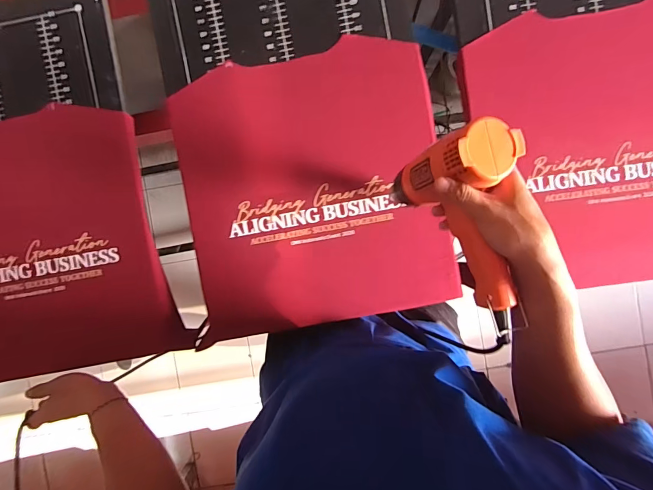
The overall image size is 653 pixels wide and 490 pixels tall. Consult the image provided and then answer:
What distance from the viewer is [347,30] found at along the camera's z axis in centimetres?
56.8

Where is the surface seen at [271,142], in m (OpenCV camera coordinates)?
(-0.087, -0.160, 0.571)

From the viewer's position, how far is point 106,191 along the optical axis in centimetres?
59.4

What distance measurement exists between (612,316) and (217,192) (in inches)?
71.85

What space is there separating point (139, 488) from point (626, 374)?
6.377 feet

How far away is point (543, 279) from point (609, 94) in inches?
15.89

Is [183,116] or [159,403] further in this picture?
[159,403]

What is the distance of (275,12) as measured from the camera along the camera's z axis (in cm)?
57.2

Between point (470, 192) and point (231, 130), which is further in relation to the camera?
point (231, 130)

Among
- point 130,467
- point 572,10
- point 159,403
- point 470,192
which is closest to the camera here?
point 470,192

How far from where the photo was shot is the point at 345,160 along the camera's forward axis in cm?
57.0

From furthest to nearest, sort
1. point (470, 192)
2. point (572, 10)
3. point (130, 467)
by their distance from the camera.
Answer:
point (572, 10) → point (130, 467) → point (470, 192)

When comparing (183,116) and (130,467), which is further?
(183,116)

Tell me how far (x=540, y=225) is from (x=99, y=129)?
63.6 cm

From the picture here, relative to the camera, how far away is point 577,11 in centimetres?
56.2

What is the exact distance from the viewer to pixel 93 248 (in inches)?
23.34

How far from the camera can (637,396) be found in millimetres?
1545

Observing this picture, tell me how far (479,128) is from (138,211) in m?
0.51

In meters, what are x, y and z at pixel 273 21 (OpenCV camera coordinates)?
(-0.084, -0.351, 0.573)

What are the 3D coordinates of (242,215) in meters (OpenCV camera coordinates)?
(-0.133, -0.046, 0.580)

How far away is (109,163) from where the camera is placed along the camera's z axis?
58.5 cm

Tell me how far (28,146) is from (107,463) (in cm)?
51.9

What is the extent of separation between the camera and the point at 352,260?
1.915 ft
